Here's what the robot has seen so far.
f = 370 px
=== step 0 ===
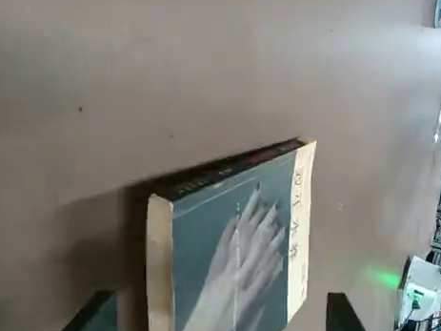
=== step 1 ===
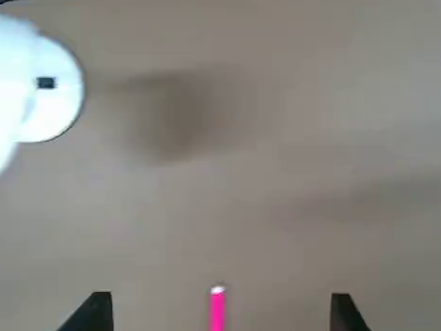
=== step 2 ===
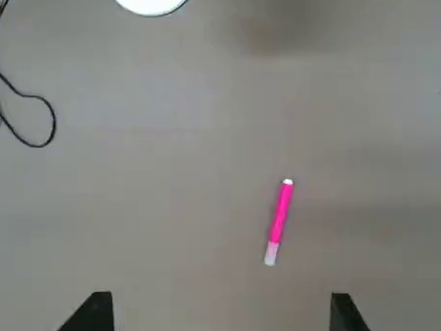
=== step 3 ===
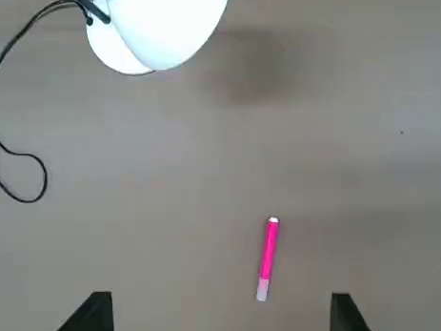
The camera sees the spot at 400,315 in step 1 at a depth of 485 mm.
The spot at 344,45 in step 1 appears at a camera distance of 484 mm.
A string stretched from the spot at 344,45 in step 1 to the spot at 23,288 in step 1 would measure 545 mm.
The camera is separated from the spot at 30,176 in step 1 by 513 mm.
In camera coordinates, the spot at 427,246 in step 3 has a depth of 564 mm.
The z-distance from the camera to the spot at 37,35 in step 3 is 588 mm.
